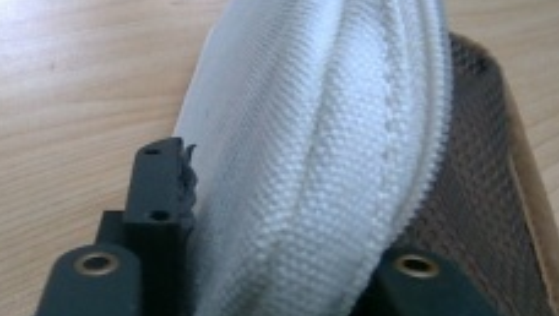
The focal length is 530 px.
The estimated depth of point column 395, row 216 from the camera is 7.5cm.
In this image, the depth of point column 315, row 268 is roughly 7.1cm.
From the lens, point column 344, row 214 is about 7.2cm away.
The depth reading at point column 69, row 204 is 18.1cm.
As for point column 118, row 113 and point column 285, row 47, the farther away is point column 118, row 113.
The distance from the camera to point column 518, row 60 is 33.4cm.
